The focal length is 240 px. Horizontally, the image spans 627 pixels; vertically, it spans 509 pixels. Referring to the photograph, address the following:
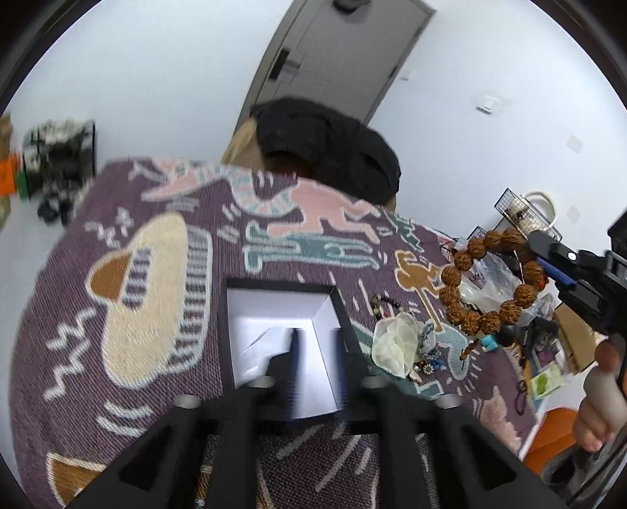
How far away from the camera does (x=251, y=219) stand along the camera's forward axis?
0.350 meters

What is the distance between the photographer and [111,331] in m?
0.149

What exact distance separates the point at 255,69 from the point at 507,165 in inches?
57.02

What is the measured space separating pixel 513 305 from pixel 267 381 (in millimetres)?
167

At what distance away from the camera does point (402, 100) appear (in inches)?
51.02

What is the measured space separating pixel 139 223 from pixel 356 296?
304 millimetres

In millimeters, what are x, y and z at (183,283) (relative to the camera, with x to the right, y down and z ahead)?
(-134, 28, 223)

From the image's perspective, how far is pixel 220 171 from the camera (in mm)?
376

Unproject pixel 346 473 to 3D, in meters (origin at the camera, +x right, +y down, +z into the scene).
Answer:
(0.028, 0.185, 0.142)

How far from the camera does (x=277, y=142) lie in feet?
1.717

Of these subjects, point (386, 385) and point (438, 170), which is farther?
point (438, 170)

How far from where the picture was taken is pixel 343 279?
33.3 centimetres

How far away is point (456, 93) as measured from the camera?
93.0 centimetres

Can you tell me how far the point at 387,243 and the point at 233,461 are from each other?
47.2cm

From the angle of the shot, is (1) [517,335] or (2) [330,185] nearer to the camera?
(1) [517,335]

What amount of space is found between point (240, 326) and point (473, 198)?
109.1 cm

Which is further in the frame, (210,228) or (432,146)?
(432,146)

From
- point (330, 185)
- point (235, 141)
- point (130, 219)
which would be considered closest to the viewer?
point (130, 219)

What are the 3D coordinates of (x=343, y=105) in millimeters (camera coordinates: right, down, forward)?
(208, -1060, 1478)

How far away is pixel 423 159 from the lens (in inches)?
45.88

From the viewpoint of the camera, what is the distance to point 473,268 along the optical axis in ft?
1.502

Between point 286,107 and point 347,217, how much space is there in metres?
0.362

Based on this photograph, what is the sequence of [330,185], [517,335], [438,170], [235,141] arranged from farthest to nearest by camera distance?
[438,170], [330,185], [235,141], [517,335]
